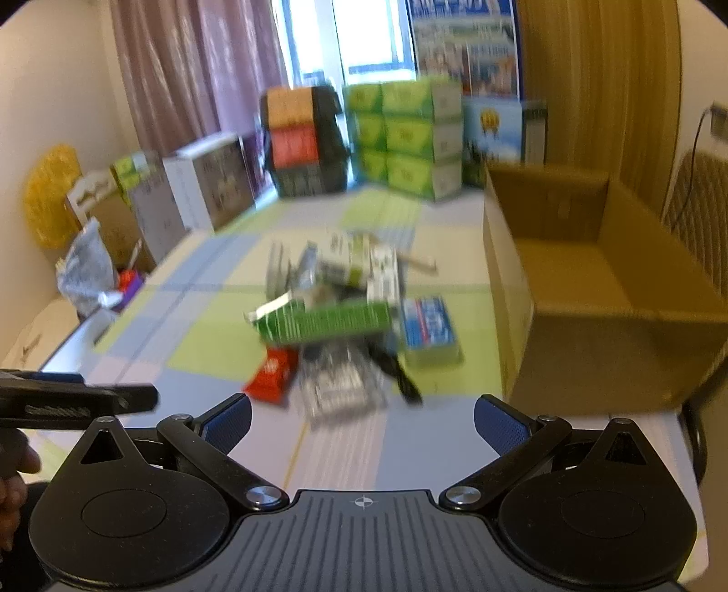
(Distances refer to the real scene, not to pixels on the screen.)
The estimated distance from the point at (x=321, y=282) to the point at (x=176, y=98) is 173.9 cm.
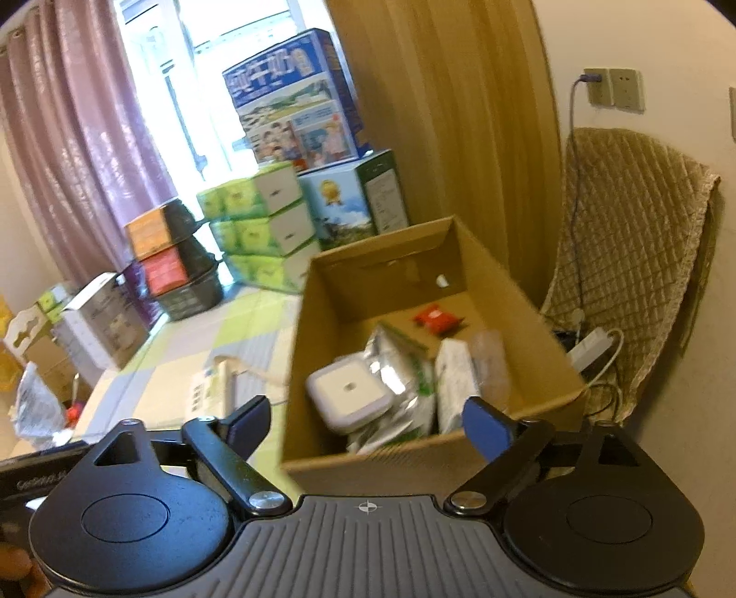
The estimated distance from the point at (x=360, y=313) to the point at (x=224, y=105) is 158.3 cm.
